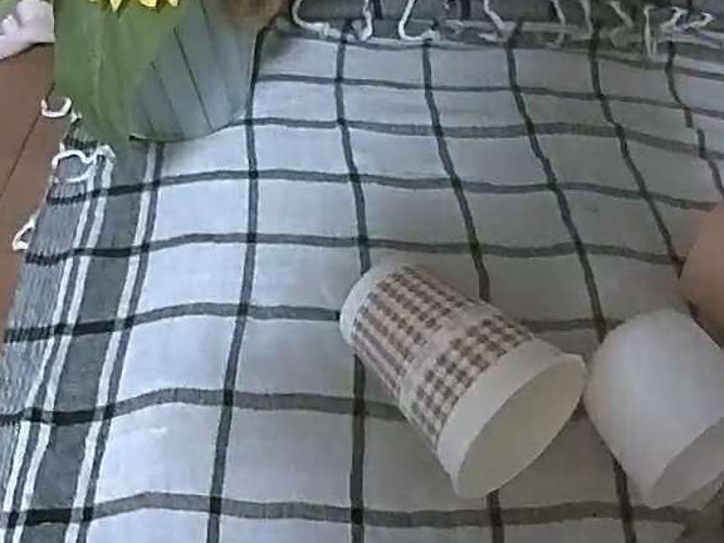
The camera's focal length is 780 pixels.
[INFO] the patterned paper cup at pixel [477, 380] physical width: 58 mm
[INFO] the patterned paper cup at pixel [477, 380] size along longest axis: 107 mm
[INFO] distance camera to the white cup at pixel [679, 414]: 269 mm
